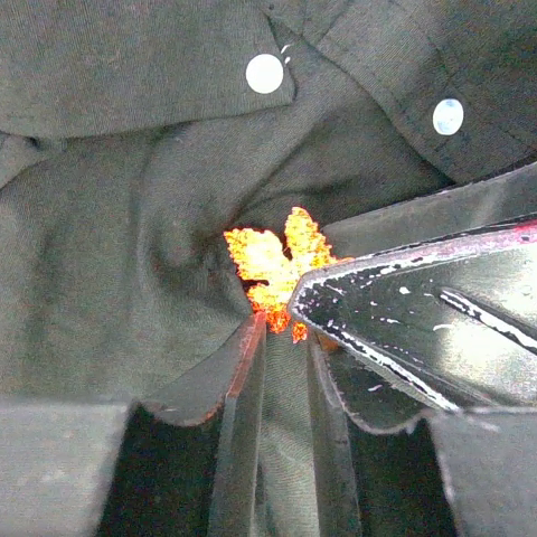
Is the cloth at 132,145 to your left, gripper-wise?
yes
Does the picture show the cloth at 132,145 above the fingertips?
yes
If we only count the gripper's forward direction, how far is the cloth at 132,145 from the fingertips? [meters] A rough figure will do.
0.04
